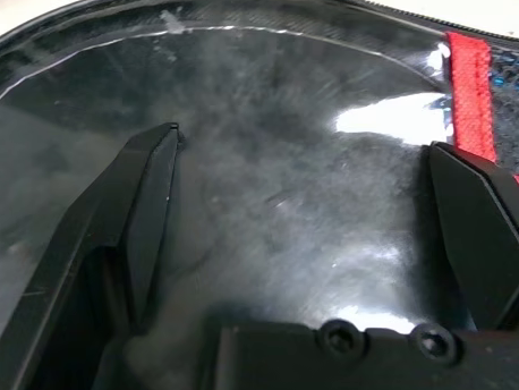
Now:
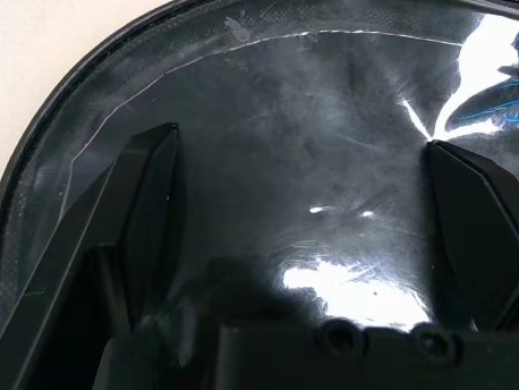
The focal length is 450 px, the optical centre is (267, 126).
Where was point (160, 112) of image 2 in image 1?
[76, 87]
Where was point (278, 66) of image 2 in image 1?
[205, 57]
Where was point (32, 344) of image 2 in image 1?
on the gripper
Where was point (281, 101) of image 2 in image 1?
[203, 91]
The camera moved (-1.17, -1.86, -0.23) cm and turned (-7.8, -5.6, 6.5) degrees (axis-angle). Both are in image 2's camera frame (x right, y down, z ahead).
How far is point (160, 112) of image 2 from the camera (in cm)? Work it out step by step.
Same point in image 1: (76, 87)
Lens distortion: small
Without the rotation = (76, 87) rotated by (7.8, 5.6, -6.5) degrees = (117, 46)
Parallax in y = 46 - 112 = -66 px
Pixels from centre = 46 - 126 = -80 px
Depth = (focal length * move down - pixels from centre * move ahead) / parallax = (450 * (-1.86) - (-80) * (-0.23)) / (-66) = (-837 - 18.4) / (-66) = -855.4 / (-66) = 13.0 cm
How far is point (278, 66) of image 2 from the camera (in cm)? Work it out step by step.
Same point in image 1: (205, 57)
Lens distortion: small
Without the rotation = (205, 57) rotated by (7.8, 5.6, -6.5) degrees = (237, -1)
Parallax in y = -1 - 66 = -67 px
Pixels from centre = -1 - 126 = -127 px
Depth = (focal length * move down - pixels from centre * move ahead) / parallax = (450 * (-1.86) - (-127) * (-0.23)) / (-67) = (-837 - 29.21) / (-67) = -866.21 / (-67) = 12.9 cm
